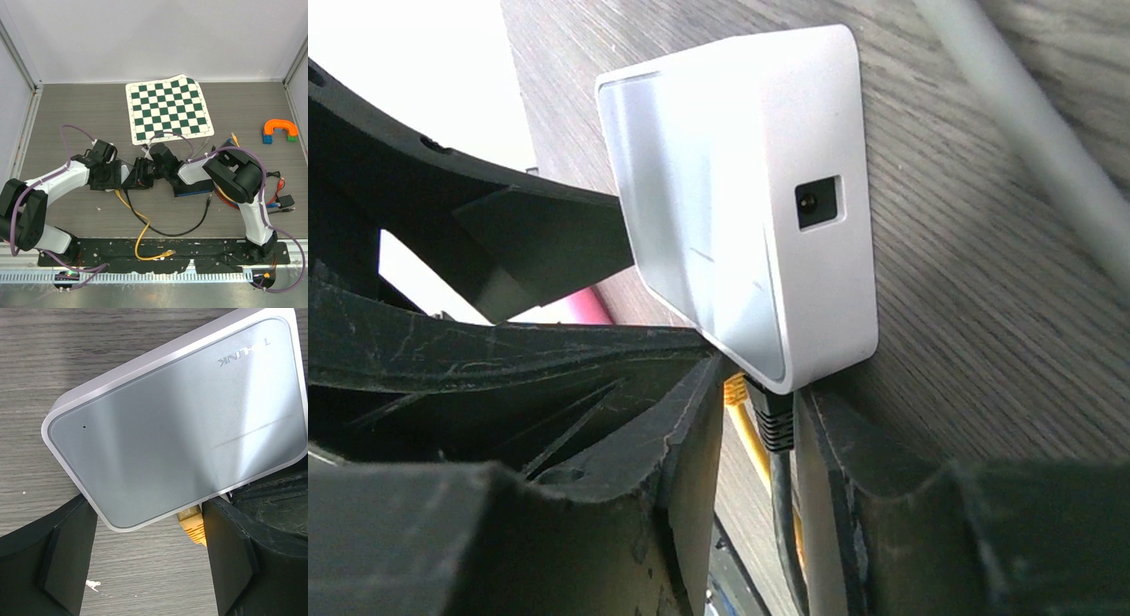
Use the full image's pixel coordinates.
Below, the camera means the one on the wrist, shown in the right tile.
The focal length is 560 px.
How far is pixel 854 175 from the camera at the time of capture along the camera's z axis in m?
0.099

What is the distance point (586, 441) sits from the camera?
5.86 inches

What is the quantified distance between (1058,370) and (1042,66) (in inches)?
1.63

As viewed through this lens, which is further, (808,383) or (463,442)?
(463,442)

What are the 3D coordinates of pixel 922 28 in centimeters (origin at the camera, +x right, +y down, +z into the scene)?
(3.0, -4.2, 8.0)

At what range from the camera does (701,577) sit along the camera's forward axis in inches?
4.43

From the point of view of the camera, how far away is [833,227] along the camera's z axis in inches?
3.99

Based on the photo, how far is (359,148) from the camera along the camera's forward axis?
153mm

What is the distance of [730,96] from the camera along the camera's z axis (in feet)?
0.311

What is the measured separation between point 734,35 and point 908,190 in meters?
0.064

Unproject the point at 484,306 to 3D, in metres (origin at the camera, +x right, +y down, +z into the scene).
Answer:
(-0.081, 0.000, 0.200)

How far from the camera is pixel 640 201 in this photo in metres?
0.158

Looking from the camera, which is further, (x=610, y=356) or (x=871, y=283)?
(x=610, y=356)

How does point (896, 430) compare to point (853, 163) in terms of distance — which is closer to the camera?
point (853, 163)

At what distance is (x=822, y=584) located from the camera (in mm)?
84

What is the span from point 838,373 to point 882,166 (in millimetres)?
56

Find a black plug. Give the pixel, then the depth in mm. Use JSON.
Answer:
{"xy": [771, 419], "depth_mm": 142}

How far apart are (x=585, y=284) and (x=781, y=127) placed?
13.0 centimetres
